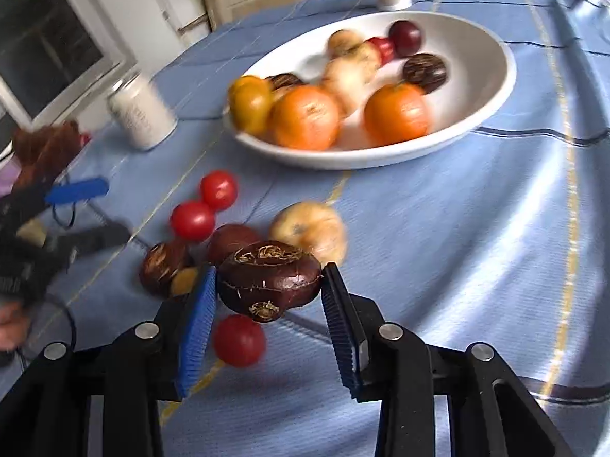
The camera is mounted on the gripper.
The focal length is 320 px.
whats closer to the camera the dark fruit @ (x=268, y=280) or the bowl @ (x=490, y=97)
The dark fruit
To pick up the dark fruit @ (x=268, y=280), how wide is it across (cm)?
3.8 cm
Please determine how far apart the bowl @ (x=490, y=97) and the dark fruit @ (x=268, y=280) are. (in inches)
6.9 in
